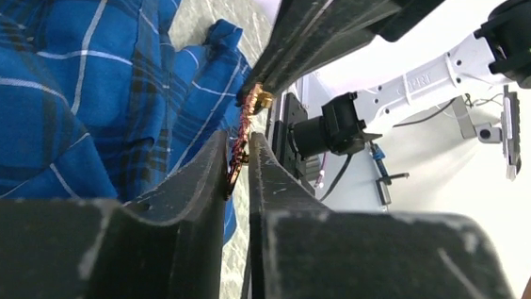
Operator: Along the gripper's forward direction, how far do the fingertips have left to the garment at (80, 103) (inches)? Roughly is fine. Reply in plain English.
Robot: 2 inches or so.
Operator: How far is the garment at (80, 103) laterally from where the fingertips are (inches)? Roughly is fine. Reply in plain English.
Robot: Probably 4 inches left.
